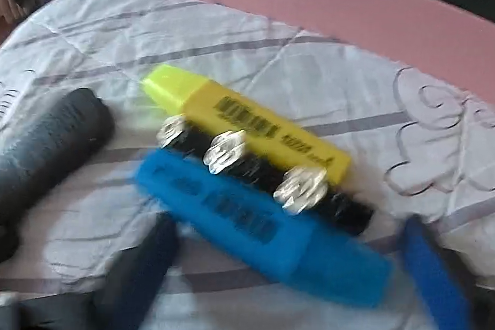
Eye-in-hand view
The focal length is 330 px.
range to the blue highlighter near x=297, y=251	0.096 m.
the yellow highlighter near x=217, y=109 camera range	0.137 m.
the blue highlighter near x=297, y=251 grasp width	0.022 m.
